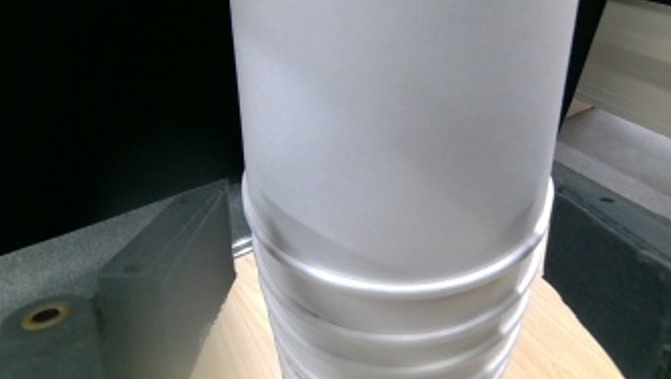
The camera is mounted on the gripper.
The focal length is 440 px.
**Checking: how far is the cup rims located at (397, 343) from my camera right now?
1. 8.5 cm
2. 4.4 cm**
1. 8.5 cm

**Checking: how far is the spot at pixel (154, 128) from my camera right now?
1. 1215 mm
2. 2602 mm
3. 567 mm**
1. 1215 mm

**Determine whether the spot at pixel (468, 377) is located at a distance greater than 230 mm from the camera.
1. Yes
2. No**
2. No

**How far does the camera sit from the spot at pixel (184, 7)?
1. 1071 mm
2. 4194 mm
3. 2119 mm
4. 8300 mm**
1. 1071 mm

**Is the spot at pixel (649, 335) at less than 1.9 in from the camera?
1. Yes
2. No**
2. No

